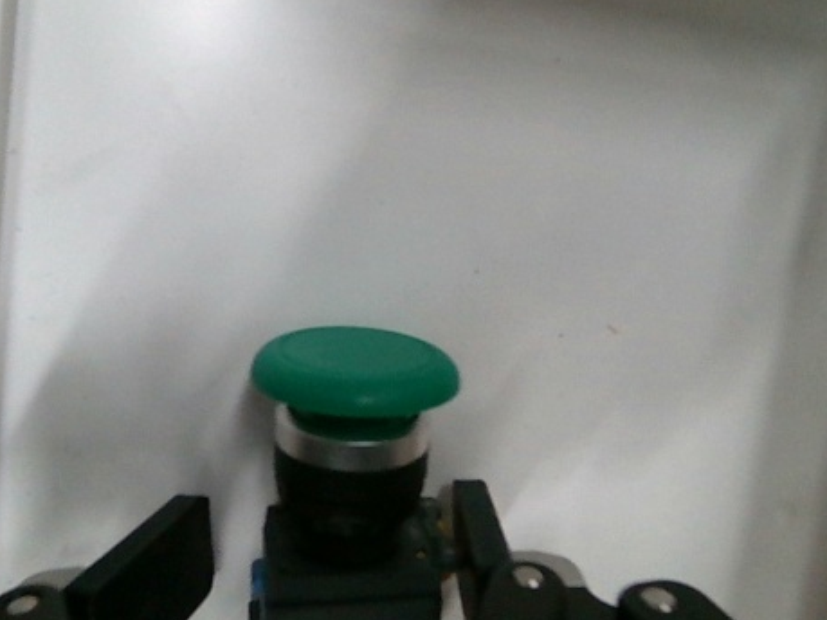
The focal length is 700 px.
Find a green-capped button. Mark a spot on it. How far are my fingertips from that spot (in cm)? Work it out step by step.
Where the fingertips would meet: at (327, 512), depth ≈ 16.4 cm
Green-capped button: at (343, 372), depth ≈ 11.8 cm
Forward = object depth − fingertip depth = 11.8 − 16.4 = -4.6 cm
Right of the fingertips ≈ 0.6 cm
Down from the fingertips ≈ -4.1 cm
Total distance = √(forward² + right² + down²) = √((-4.6)² + 0.6² + (-4.1)²) = 6.2 cm
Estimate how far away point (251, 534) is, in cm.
15.2
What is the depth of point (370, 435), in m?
0.119
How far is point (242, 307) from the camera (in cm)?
14.2
